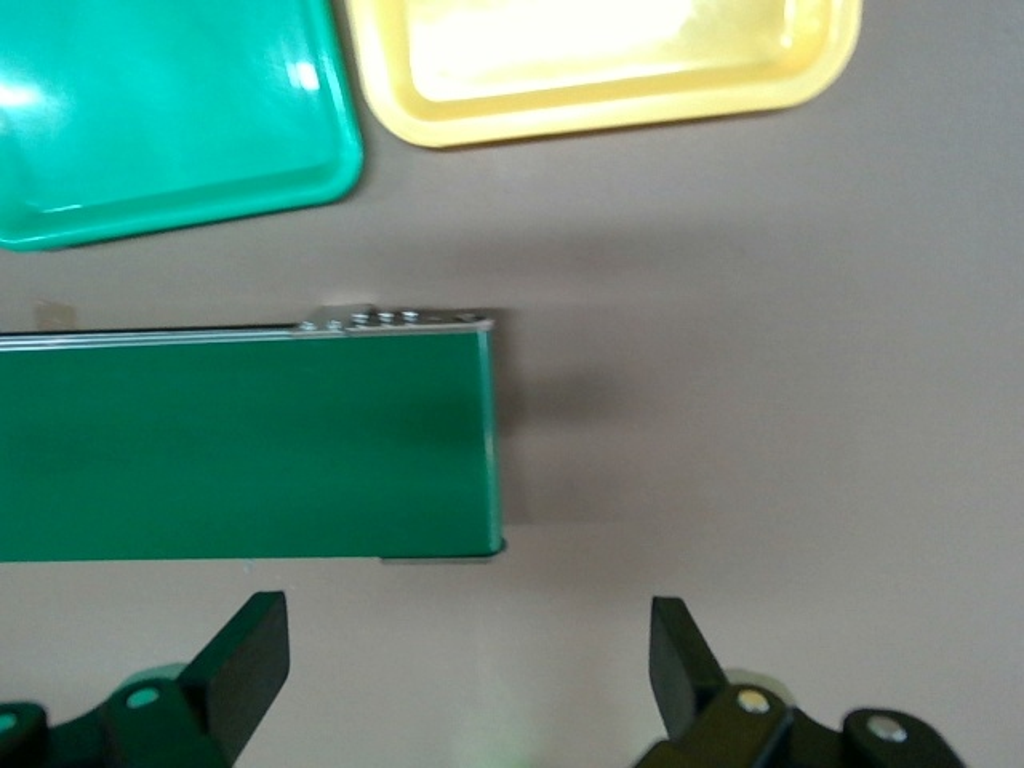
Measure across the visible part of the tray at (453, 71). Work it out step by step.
Real size ~ 25.9 cm
Opposite edges: (360, 73), (837, 73)
Apparent size = 837 - 360 = 477 px
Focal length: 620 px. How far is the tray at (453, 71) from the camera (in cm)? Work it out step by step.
Depth = focal length * real size / apparent size = 620 * 25.9 / 477 = 33.7 cm
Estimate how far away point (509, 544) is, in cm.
48.1
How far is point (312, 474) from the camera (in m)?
0.384
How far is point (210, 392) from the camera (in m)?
0.366
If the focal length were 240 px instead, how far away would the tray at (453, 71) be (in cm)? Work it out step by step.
Depth = focal length * real size / apparent size = 240 * 25.9 / 477 = 13.0 cm
